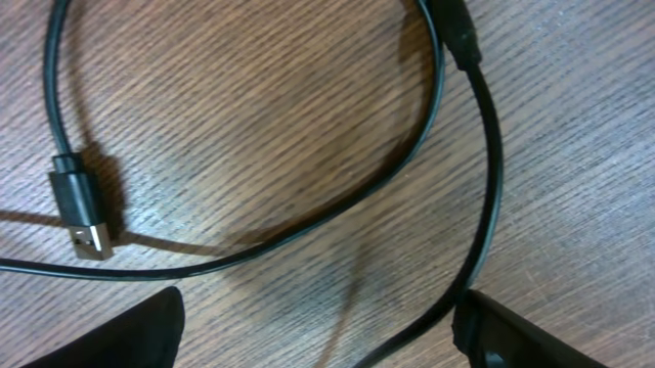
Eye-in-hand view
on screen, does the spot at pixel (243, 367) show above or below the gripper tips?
below
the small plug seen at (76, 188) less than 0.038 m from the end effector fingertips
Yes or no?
no
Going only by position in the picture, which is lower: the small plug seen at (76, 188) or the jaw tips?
the jaw tips
